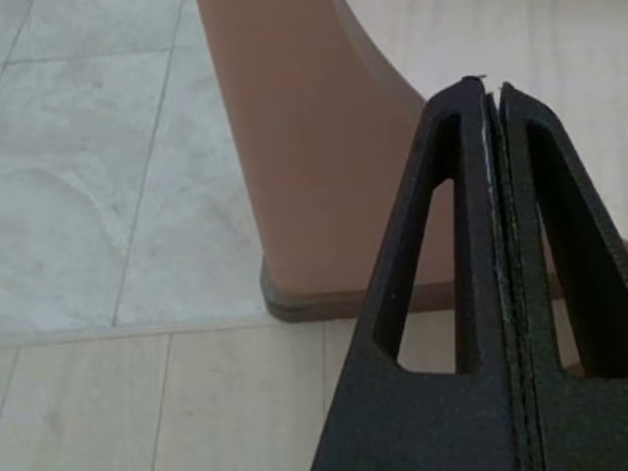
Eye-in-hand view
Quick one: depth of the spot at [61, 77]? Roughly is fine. 5ft
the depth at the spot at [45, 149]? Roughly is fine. 5ft
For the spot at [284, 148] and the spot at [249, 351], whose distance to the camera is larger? the spot at [249, 351]
